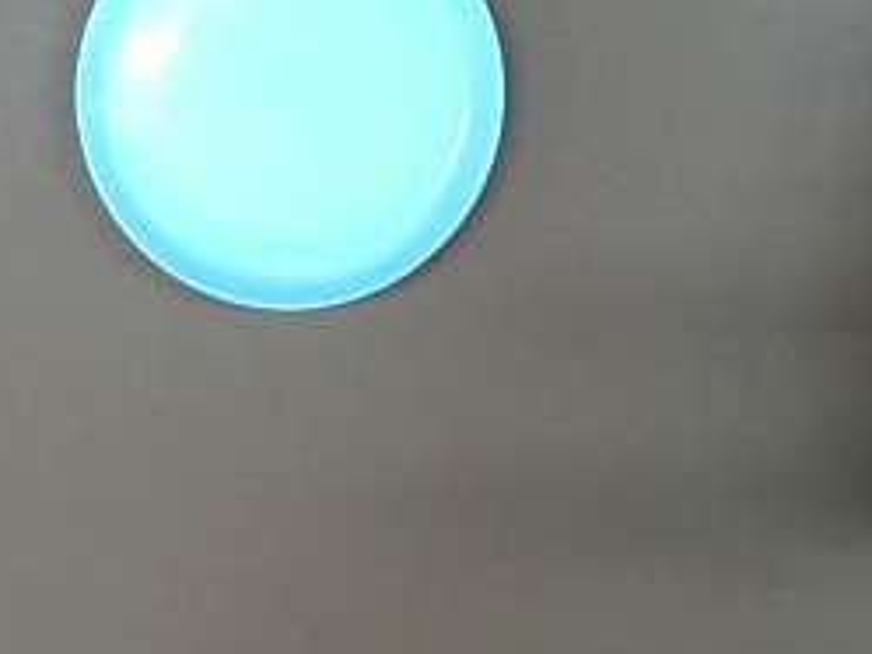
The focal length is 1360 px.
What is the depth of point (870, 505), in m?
0.629
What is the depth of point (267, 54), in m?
0.596
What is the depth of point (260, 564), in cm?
64.0
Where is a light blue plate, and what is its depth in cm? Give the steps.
Location: (288, 68)
Edges: (78, 94), (502, 94)
Size in pixels = 502 − 78 = 424 px
Real size ≈ 18.5 cm
Distance = focal length × real size ÷ size in pixels = 1360 × 18.5 ÷ 424 = 59.3 cm
